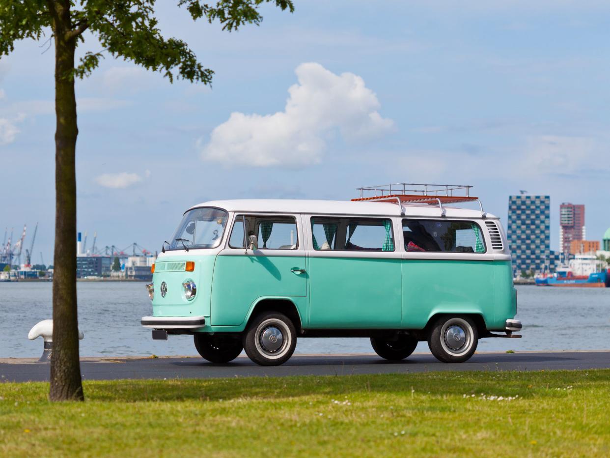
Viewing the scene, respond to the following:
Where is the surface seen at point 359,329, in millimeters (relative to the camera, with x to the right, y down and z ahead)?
(889, 1631, 16516)

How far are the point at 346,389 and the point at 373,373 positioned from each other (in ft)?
9.80

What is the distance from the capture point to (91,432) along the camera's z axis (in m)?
7.91

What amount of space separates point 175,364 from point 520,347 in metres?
18.6

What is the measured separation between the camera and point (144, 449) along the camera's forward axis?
23.7 ft

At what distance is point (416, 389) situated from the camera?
11.1 metres

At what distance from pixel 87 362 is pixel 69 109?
23.8 ft

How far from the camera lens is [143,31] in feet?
34.1

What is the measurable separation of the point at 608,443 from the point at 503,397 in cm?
256

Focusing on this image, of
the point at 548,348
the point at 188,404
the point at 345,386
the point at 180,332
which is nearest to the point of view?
the point at 188,404

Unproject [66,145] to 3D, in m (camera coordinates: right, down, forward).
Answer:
(-2.32, -0.81, 9.89)

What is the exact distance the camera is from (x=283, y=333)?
15.7 metres

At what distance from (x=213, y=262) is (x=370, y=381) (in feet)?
13.8

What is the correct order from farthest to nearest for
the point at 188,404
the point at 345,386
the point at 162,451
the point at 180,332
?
1. the point at 180,332
2. the point at 345,386
3. the point at 188,404
4. the point at 162,451

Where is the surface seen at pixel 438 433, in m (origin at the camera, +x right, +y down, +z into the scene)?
(1.05, 1.61, 8.05)

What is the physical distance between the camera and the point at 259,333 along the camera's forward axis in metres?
15.6

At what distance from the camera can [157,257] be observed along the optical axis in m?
16.4

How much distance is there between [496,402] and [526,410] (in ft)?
1.60

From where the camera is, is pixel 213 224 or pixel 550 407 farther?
pixel 213 224

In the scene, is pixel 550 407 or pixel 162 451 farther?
pixel 550 407

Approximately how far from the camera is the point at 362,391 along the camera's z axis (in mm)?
10758

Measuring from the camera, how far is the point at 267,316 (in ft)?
51.4

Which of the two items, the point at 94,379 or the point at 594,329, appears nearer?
the point at 94,379
